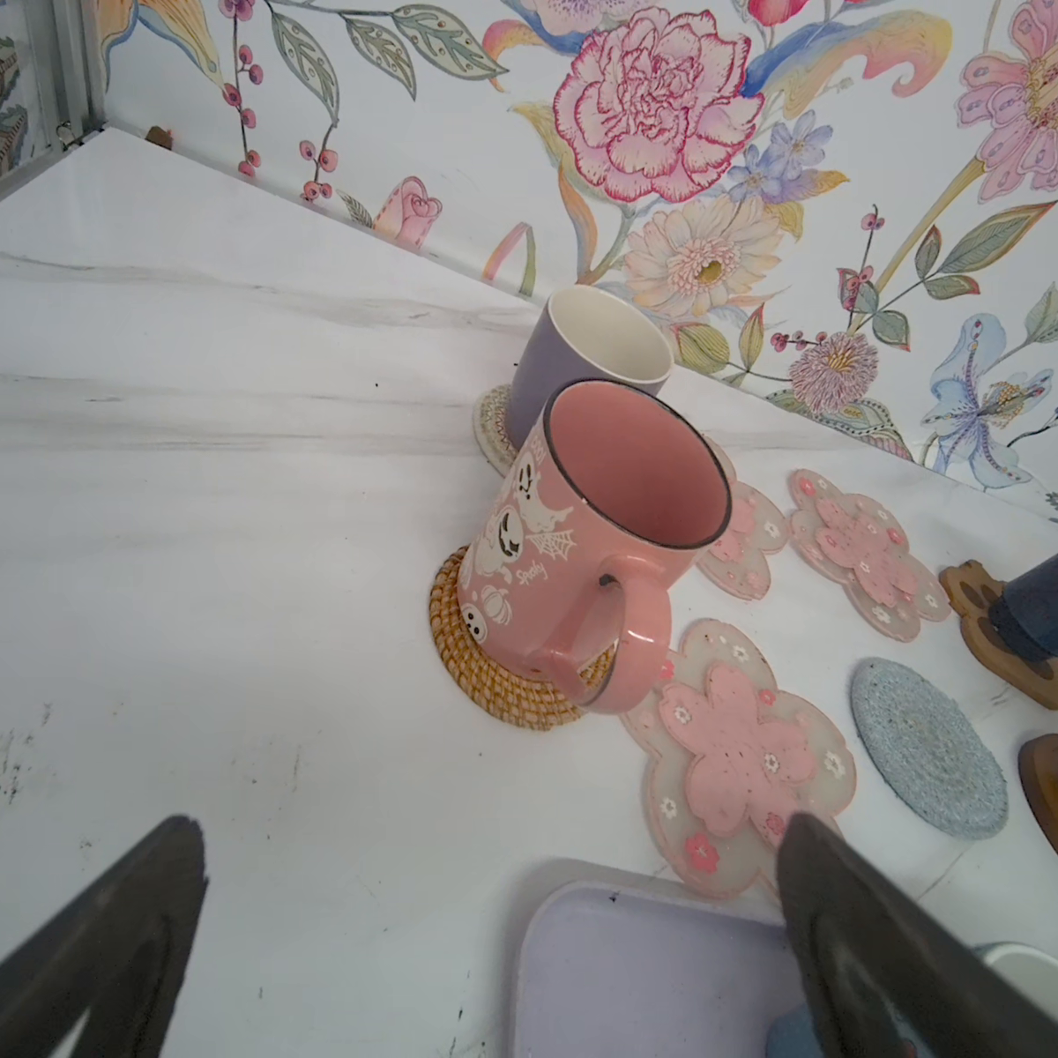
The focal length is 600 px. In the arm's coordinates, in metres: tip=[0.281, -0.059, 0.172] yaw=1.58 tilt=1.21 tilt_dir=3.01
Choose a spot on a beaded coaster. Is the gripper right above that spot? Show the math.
Beaded coaster: pixel (489, 430)
Where the gripper would land: (328, 981)
Gap right in the image ≈ 0.060 m
Gap up in the image ≈ 0.284 m
Image right, in the arm's axes = (cos(yaw), sin(yaw)) = (cos(1.58), sin(1.58)) = (-0.009, 1.000)
Image up, in the arm's axes = (-sin(yaw), cos(yaw)) = (-1.000, -0.009)
Move = gap right × image right + gap up × image up = 0.060 × (-0.009, 1.000) + 0.284 × (-1.000, -0.009) = (-0.285, 0.057) m
New position = tip + move = (0.281, -0.059) + (-0.285, 0.057) = (-0.004, -0.002) m
Length of the move = √((-0.285)² + 0.057²) = 0.291 m
Lined up (within 0.02 m)? 0.291 ≥ 0.02, so no
